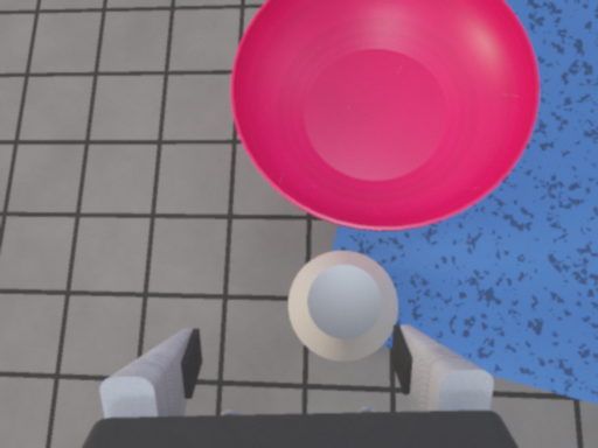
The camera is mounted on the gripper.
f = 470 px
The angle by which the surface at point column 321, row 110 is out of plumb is 90°.
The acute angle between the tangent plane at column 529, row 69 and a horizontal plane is 78°.
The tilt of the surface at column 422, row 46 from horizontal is 27°.
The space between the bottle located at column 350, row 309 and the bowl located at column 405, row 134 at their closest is 1.9 cm.
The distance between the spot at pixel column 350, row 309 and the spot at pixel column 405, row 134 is 17.5 cm.
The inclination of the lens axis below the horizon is 77°.
